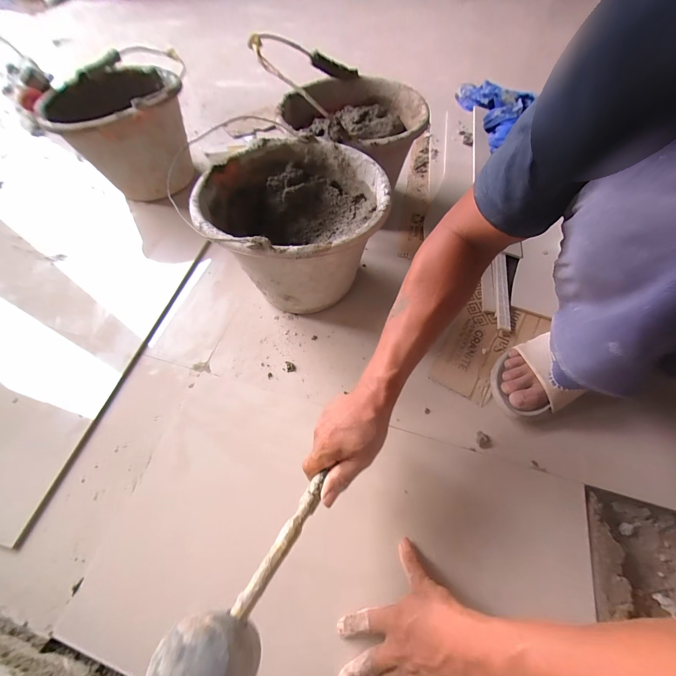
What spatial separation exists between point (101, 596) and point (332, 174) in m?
0.670

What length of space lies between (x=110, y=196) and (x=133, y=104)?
0.311 m

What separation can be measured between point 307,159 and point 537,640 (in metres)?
0.633

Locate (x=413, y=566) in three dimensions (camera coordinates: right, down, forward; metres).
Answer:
(0.089, 0.269, 0.353)

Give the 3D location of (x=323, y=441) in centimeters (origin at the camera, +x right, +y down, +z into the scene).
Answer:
(-1.5, 10.9, 31.5)

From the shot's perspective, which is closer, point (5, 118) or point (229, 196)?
point (229, 196)

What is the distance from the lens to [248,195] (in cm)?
51.7

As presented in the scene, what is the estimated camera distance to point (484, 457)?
1.431 ft

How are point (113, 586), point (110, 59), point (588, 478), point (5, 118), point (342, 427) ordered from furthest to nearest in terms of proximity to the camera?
point (5, 118), point (110, 59), point (588, 478), point (113, 586), point (342, 427)

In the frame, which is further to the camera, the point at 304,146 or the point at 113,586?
the point at 304,146

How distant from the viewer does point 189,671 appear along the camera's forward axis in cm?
19.0

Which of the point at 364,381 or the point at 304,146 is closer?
the point at 364,381

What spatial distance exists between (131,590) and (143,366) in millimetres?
313

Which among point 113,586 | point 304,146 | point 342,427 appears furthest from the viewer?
point 304,146

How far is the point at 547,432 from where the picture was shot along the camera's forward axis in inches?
17.76

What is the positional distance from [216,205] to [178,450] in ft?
1.296

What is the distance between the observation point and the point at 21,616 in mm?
357

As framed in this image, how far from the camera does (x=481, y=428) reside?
0.456 m

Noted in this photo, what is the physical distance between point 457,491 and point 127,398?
52.7 centimetres

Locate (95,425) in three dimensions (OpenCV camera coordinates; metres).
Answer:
(-0.378, 0.137, 0.469)

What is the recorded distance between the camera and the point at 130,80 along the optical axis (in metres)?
0.717

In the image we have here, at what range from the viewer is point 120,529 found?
0.401 metres

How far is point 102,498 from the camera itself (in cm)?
41.9
